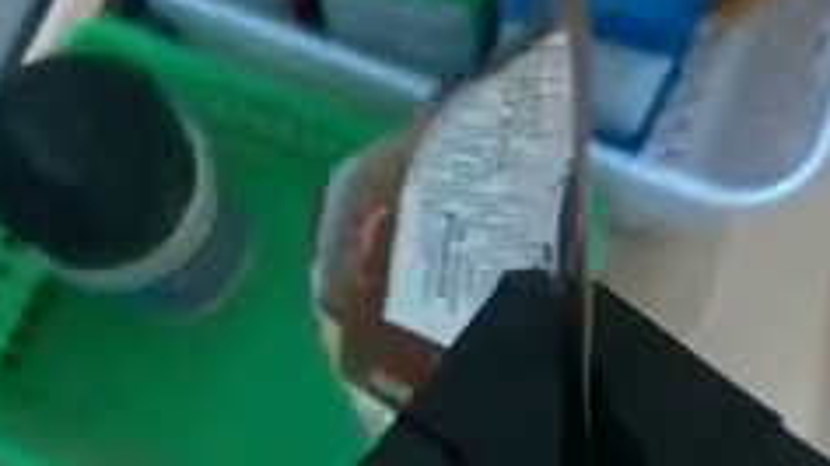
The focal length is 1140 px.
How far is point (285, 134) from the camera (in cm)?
32.3
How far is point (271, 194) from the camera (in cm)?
34.7
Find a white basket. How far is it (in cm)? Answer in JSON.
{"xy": [740, 148], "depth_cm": 30.3}
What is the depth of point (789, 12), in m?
0.317
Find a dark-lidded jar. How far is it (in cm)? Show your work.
Pixel: (85, 152)
Endpoints: (47, 257), (188, 115)
Span in pixels = √((188 - 47)² + (257 - 115)²) = 200 px
Real span ≈ 4.2 cm
Distance from the camera = focal length · real span / span in pixels = 1140 · 4.2 / 200 = 23.9 cm
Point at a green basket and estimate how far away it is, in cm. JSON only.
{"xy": [173, 418], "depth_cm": 32.9}
